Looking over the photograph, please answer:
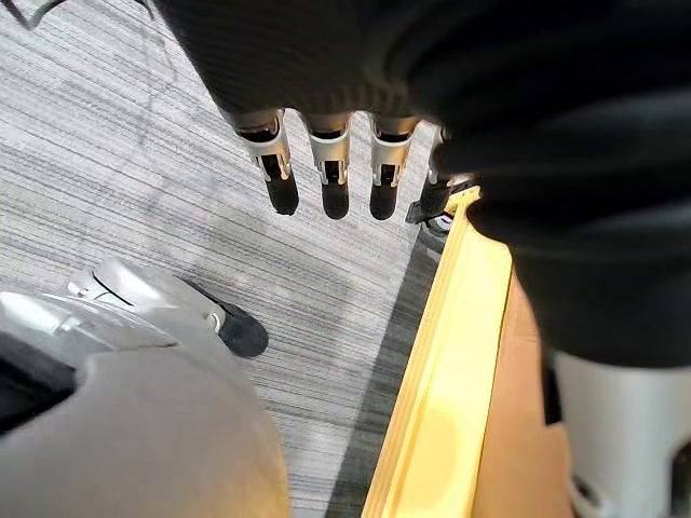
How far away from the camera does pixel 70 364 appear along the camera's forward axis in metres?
0.121

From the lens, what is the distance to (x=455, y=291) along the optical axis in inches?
20.92

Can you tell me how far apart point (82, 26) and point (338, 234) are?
510 millimetres

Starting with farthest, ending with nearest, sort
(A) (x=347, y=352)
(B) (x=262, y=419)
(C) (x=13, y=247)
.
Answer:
(A) (x=347, y=352) > (C) (x=13, y=247) > (B) (x=262, y=419)

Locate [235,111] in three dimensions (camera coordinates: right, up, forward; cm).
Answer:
(-4.0, 5.3, 11.1)

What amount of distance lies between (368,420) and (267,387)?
0.223 m

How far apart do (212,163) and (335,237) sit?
254 millimetres

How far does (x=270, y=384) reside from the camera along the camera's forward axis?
58.1 centimetres

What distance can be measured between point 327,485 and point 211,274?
44.5 centimetres

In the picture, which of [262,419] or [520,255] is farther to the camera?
[262,419]

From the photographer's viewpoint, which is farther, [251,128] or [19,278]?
[19,278]

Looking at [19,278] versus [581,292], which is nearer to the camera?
[581,292]

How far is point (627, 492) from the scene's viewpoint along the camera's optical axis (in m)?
0.084

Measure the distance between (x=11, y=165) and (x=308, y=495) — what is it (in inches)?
27.35

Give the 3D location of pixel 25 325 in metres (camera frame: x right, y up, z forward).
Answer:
(-0.137, -0.023, 0.135)

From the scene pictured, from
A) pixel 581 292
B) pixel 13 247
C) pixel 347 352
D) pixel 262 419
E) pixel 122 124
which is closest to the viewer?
pixel 581 292

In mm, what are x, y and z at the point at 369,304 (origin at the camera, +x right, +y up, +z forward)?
(30, -73, 681)

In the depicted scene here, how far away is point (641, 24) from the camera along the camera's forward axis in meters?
0.043

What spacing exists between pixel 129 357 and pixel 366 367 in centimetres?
56.3

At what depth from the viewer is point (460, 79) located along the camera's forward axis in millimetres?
62

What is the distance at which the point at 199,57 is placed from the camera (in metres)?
0.086

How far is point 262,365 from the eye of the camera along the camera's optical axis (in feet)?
1.891

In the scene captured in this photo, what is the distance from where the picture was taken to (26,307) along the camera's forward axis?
152mm
